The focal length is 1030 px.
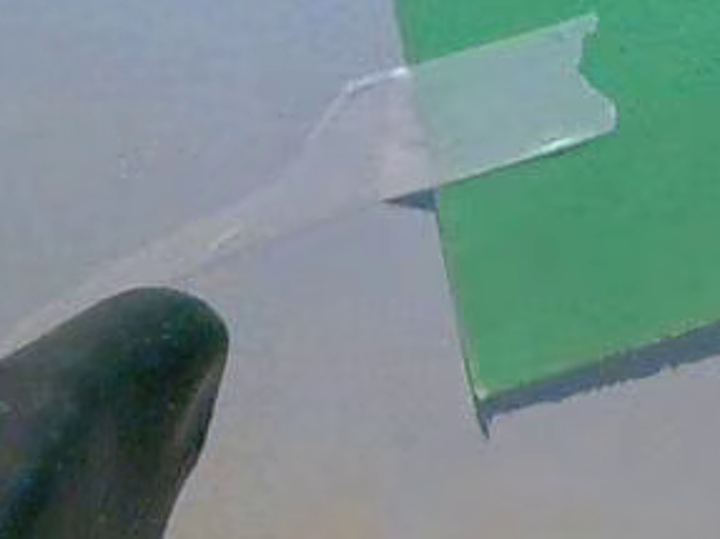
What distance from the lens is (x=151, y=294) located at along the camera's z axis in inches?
3.85

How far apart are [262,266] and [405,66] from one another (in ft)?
0.284

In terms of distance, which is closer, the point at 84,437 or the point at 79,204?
the point at 84,437

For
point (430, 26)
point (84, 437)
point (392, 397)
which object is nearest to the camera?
point (84, 437)

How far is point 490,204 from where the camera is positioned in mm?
371

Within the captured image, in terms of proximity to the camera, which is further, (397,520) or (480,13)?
(397,520)

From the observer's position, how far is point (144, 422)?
0.085 metres

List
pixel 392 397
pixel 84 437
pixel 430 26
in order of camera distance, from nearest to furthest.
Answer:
pixel 84 437
pixel 430 26
pixel 392 397

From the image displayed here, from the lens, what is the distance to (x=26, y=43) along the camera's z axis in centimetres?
31.9

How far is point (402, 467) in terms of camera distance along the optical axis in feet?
1.371

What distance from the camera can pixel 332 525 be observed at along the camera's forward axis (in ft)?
1.389

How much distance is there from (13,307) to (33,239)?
26 mm

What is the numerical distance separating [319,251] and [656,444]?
186mm

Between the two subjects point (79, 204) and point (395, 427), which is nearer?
point (79, 204)

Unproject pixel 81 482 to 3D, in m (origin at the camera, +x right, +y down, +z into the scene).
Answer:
(-0.019, 0.015, 0.073)

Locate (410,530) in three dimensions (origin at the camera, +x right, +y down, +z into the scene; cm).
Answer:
(2.2, 11.2, 43.5)

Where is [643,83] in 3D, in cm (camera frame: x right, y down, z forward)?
(10.3, -6.7, 36.1)

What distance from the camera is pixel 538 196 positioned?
1.225 feet

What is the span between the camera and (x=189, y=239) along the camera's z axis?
0.356 meters

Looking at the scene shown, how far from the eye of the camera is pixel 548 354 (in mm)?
408

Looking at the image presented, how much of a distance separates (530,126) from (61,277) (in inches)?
6.68

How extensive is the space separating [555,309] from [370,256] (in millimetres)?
81

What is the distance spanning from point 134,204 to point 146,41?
0.181 ft
